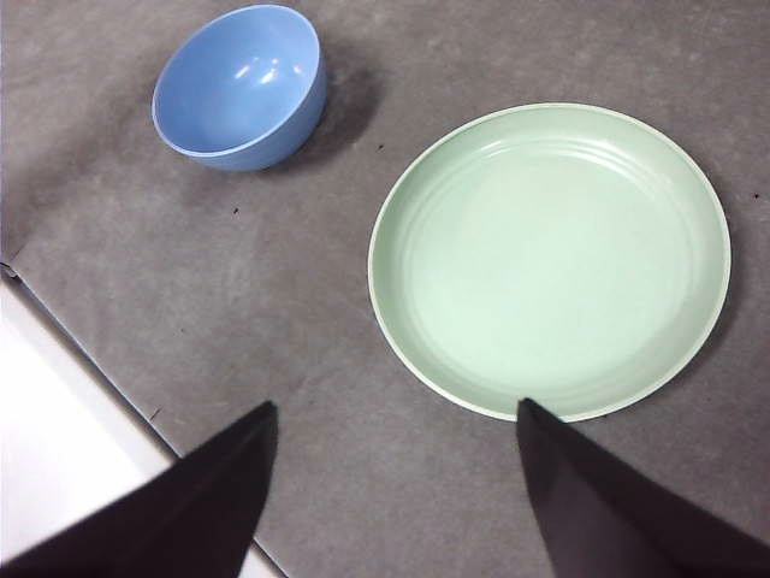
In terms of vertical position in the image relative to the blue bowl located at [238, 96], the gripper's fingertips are further down.
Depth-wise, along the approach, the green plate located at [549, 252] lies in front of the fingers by 21.2cm.
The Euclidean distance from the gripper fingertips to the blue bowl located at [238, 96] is 39.3cm.
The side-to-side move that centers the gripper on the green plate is 9.4cm to the right.
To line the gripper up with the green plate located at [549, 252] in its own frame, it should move 9.4cm to the right and 2.8cm down.
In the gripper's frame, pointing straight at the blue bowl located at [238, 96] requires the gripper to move up.
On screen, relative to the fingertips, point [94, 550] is lower.
